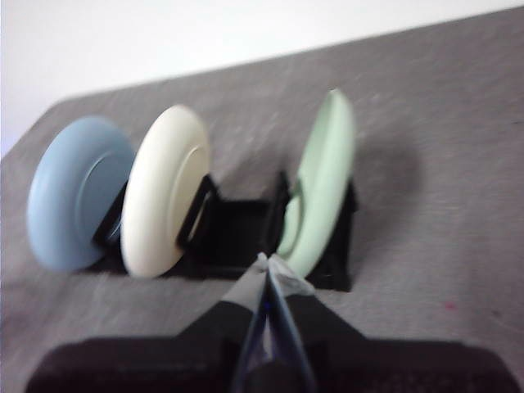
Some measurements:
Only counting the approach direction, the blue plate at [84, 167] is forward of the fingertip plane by 11.1 inches.
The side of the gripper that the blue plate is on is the left.
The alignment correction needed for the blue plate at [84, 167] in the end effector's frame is 8.1 inches to the left and 1.9 inches down.
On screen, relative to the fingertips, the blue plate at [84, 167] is higher.
